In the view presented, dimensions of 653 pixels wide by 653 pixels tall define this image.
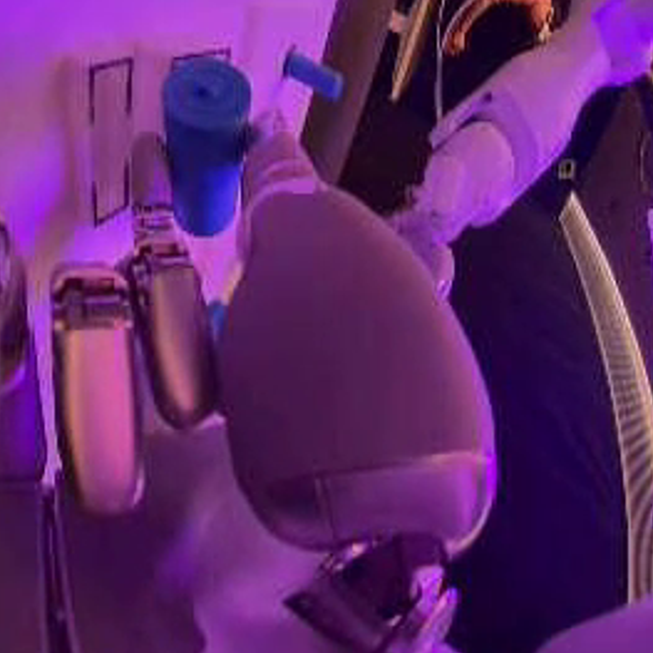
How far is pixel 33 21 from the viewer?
0.166 feet

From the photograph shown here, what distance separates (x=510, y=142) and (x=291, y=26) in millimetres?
304

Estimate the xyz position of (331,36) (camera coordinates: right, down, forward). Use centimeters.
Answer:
(1.8, -23.3, 29.0)

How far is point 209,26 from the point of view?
0.12 m

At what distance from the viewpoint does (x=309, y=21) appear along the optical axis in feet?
0.73

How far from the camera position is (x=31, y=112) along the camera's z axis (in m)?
0.07

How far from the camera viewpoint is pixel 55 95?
2.80 inches

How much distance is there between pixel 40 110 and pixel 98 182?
3.9cm

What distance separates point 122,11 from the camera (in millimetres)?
78

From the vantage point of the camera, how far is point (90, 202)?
10.9cm

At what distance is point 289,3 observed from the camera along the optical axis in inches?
7.18

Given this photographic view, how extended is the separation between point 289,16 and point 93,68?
16.3cm

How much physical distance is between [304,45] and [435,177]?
7.35 inches

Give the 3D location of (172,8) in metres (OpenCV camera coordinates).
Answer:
(-0.058, -0.104, 0.099)

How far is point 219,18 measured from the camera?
0.13 m

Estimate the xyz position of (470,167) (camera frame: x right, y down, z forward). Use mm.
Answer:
(167, -130, 349)

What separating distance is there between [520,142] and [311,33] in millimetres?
284

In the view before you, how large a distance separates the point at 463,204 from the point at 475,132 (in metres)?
0.08
